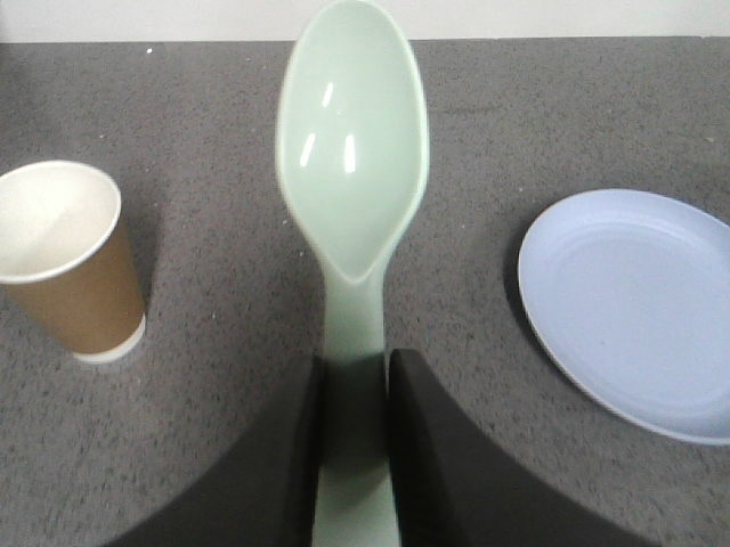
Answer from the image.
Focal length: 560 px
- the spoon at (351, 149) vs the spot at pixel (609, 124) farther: spot at pixel (609, 124)
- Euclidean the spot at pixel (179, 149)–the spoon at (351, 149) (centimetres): 44.5
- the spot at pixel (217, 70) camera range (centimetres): 62.6
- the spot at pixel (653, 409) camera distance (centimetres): 39.1
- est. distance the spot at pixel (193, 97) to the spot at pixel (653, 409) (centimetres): 50.5
